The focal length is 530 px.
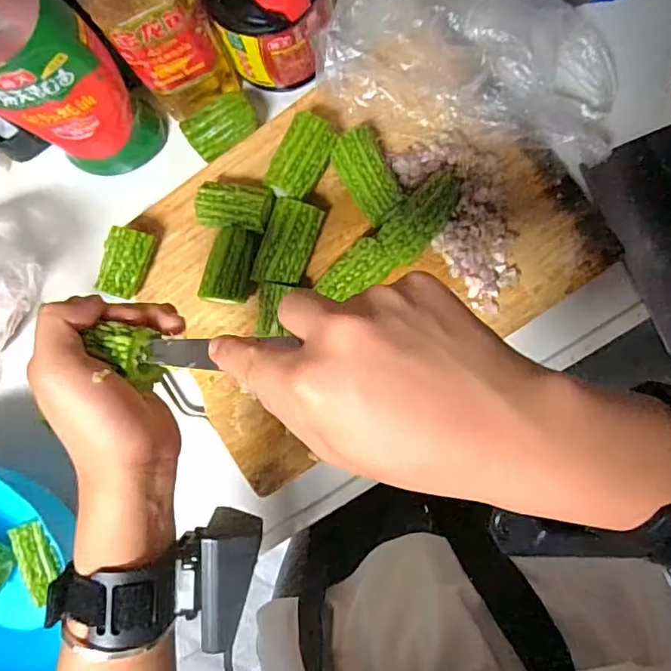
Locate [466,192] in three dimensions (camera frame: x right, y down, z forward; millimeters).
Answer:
(107, -116, 436)

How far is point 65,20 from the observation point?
0.350 meters

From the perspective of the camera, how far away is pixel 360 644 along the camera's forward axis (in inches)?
13.23

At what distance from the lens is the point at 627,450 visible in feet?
0.598

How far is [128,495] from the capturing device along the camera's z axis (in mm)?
253

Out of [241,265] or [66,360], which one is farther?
[241,265]

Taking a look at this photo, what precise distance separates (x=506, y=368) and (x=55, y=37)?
363 mm

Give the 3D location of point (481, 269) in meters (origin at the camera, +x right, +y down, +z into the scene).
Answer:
(0.121, -0.055, 0.444)

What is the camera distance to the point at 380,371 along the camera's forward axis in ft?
0.575

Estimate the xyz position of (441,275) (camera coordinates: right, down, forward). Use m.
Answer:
(0.092, -0.051, 0.461)

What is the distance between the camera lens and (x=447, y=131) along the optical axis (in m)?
0.461

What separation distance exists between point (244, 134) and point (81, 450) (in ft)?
1.083

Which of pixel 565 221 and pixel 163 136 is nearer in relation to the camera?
pixel 565 221

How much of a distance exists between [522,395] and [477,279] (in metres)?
0.280

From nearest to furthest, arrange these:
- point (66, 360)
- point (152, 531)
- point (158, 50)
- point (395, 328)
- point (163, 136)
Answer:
point (395, 328)
point (66, 360)
point (152, 531)
point (158, 50)
point (163, 136)

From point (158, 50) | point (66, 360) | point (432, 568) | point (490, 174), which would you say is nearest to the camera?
point (66, 360)

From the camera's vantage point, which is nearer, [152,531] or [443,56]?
[152,531]

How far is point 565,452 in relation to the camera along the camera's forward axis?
17.9 centimetres

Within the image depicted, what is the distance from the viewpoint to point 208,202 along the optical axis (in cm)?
44.3

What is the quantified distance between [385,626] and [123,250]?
351 mm

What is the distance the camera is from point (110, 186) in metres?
0.626

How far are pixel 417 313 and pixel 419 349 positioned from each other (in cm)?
1.4

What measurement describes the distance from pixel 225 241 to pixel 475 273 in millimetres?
210
